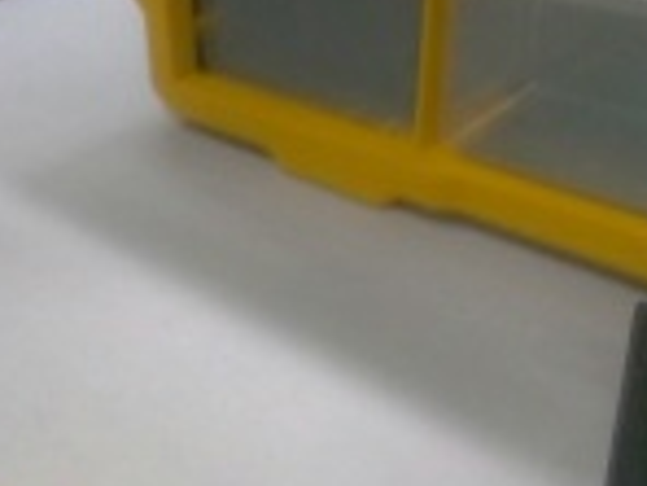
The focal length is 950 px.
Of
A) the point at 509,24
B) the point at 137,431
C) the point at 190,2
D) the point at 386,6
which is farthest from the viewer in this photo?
the point at 190,2

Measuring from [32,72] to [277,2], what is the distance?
169 millimetres

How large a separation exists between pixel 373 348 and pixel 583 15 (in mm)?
120

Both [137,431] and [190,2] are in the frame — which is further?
[190,2]

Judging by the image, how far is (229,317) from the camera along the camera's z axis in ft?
1.026

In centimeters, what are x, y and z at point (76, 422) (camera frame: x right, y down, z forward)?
(-7.2, 5.3, 27.0)

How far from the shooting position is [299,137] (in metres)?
0.381

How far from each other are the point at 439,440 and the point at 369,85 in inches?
6.06

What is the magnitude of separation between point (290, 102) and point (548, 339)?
15.0cm

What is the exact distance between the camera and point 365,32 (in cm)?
36.2

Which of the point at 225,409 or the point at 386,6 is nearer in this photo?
the point at 225,409

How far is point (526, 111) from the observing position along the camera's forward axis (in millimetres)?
334

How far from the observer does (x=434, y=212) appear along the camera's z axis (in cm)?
36.9

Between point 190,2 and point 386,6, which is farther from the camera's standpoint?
point 190,2

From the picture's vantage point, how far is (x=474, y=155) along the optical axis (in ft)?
1.156

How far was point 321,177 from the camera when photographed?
38.1 centimetres

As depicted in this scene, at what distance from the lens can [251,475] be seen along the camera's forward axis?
254 mm

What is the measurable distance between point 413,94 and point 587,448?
0.147 m

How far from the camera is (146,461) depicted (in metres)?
0.257

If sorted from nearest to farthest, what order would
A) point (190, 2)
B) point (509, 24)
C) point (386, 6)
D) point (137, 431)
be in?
point (137, 431) < point (509, 24) < point (386, 6) < point (190, 2)

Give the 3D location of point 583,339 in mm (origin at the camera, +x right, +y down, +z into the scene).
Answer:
(78, 30, 307)

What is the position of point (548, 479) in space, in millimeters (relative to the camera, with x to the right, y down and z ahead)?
(58, 62, 258)

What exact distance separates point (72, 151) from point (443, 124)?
0.163m
